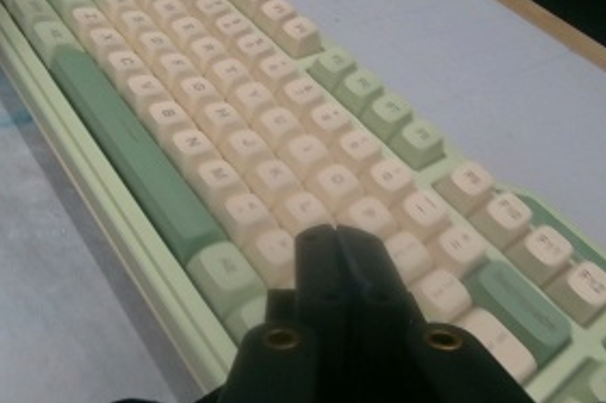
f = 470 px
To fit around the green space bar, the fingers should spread 17 millimetres.
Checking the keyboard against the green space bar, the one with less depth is the green space bar.
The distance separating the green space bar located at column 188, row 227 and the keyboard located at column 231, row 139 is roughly 46 millimetres.
